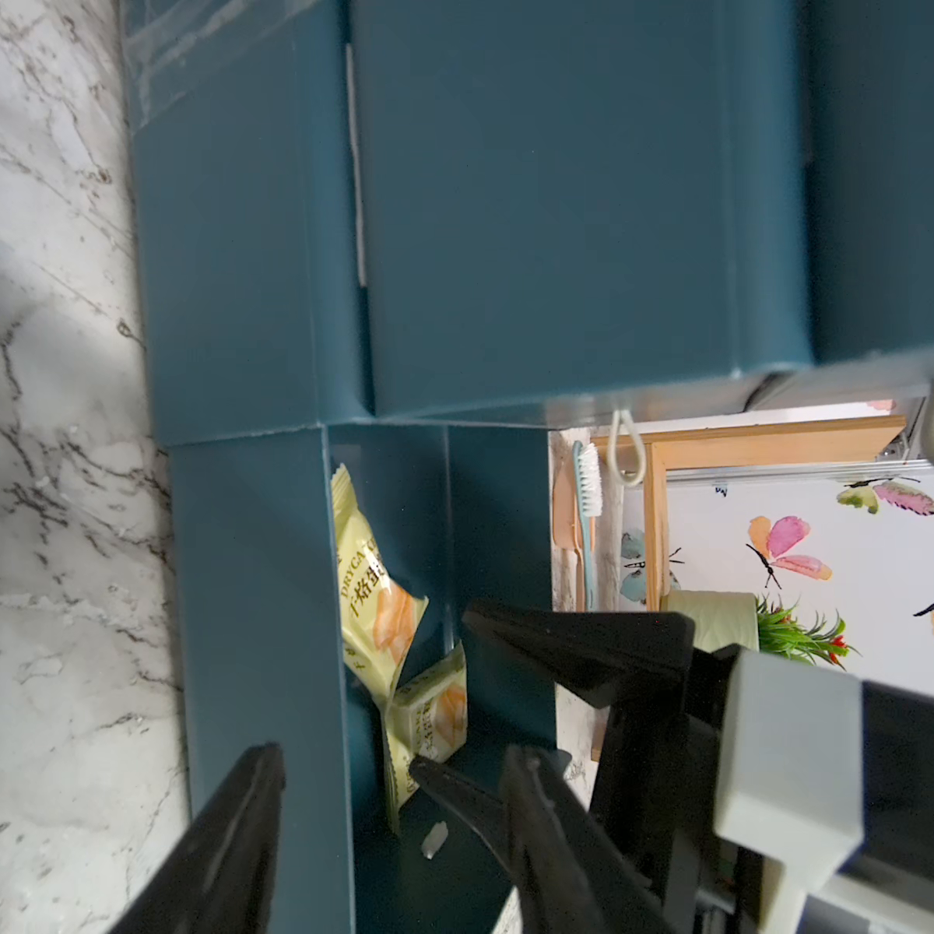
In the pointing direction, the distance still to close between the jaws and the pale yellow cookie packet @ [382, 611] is 4 inches.
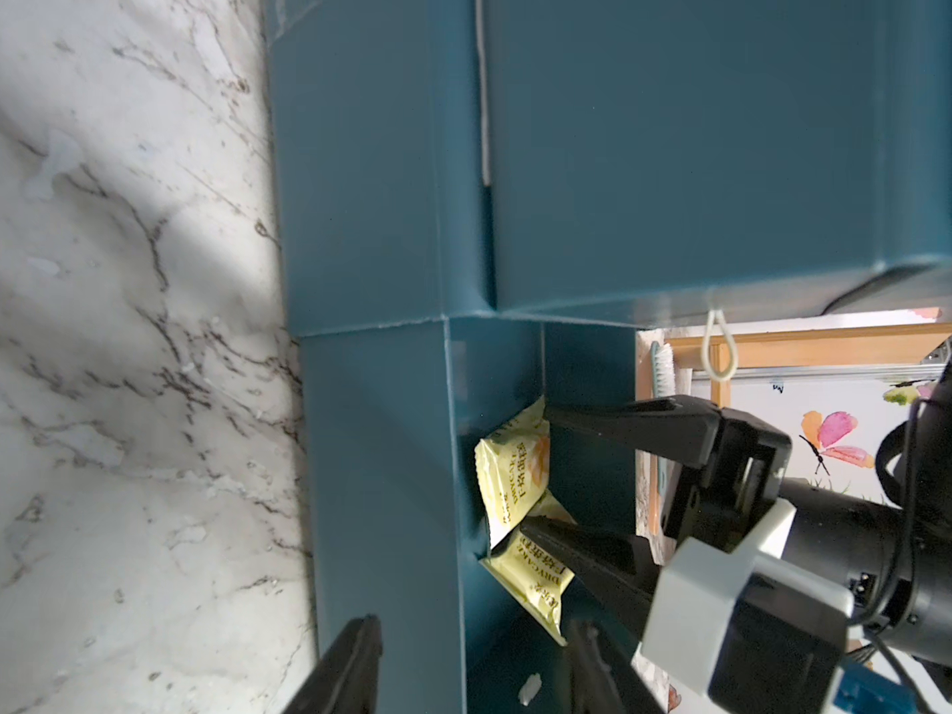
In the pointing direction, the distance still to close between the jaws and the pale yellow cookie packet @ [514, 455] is 4 inches.
